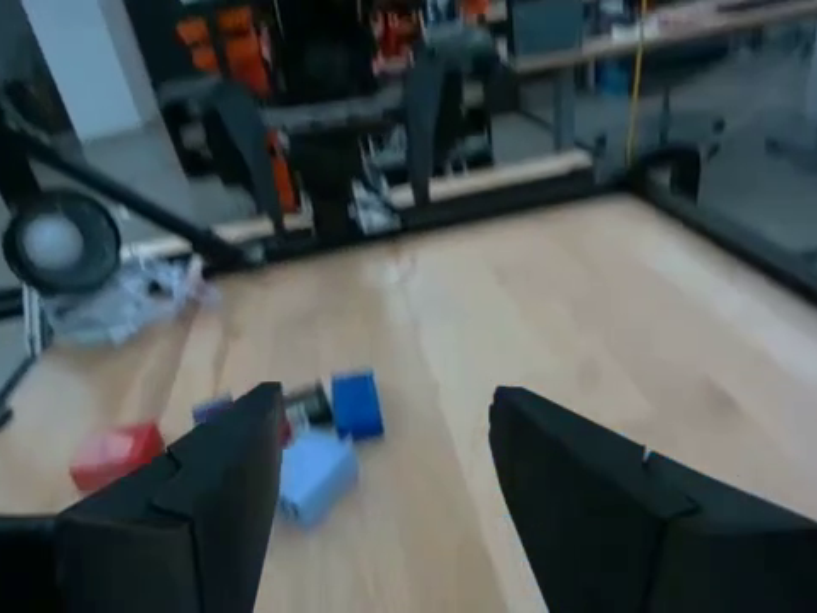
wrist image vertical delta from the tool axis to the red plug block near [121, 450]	18.9 cm down
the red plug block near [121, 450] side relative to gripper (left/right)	left
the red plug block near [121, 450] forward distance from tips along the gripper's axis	25.1 cm
